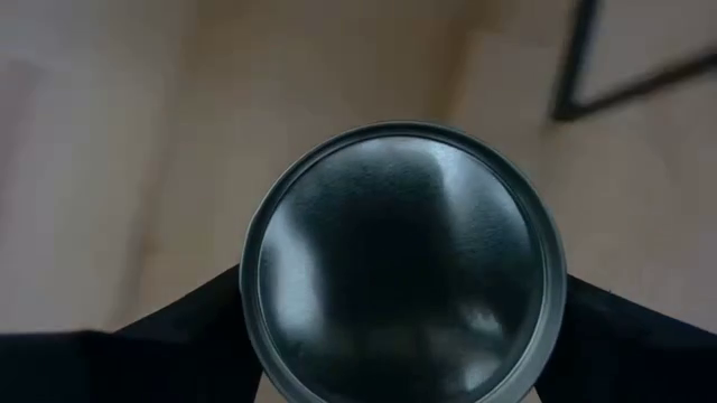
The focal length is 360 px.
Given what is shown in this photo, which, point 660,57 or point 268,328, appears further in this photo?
point 660,57

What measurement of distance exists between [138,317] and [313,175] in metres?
0.162

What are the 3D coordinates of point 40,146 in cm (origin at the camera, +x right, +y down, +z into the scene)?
(-16.7, -3.1, 18.7)

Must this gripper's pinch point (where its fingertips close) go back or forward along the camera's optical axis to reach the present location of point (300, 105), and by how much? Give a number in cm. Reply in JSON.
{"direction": "forward", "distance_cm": 8.2}

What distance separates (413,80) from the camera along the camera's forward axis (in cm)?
19.3

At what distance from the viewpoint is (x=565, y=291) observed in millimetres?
73

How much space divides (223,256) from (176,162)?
55 mm

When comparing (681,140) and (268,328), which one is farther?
(681,140)

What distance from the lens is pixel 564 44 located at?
195 mm

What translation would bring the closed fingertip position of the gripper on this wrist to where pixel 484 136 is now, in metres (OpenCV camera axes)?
(0.056, -0.056, 0.085)

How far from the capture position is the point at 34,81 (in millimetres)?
187

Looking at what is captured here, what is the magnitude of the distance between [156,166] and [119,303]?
0.247 feet

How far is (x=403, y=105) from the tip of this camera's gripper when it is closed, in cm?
11.1

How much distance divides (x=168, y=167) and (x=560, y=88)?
214 mm

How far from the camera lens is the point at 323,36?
0.191 metres

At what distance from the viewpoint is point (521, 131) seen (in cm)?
19.5

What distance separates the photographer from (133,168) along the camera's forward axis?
0.189 meters

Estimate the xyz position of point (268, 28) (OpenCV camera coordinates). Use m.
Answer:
(-0.049, -0.093, 0.190)

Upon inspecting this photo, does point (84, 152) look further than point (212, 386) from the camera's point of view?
Yes

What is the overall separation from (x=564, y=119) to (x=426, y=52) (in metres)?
0.083

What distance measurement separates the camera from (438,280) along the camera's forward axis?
0.079 meters

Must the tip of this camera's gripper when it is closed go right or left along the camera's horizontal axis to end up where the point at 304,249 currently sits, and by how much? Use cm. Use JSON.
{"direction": "left", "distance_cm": 2.3}

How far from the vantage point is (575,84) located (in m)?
0.196

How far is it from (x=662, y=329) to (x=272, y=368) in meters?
0.072

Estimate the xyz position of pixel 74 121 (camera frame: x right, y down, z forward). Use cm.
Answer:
(-15.0, -4.4, 18.8)
